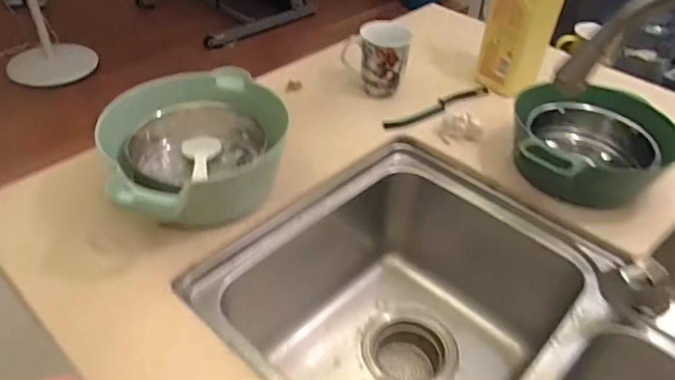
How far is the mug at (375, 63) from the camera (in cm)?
87.0
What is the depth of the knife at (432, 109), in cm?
88.6
